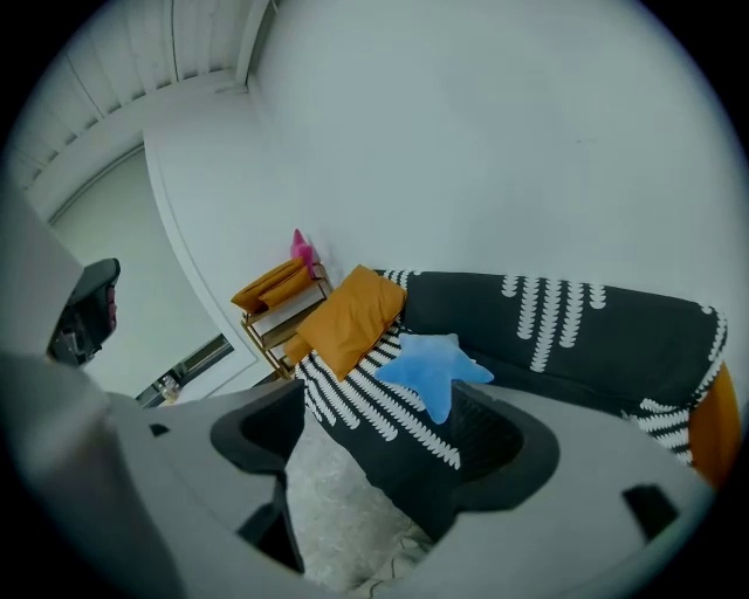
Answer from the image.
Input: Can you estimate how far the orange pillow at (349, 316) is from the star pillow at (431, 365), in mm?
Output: 440
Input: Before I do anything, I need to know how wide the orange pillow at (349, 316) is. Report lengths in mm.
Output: 315
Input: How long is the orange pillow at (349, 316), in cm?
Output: 46.6
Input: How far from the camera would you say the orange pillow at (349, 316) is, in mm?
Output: 791
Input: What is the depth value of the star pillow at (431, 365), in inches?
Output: 18.1
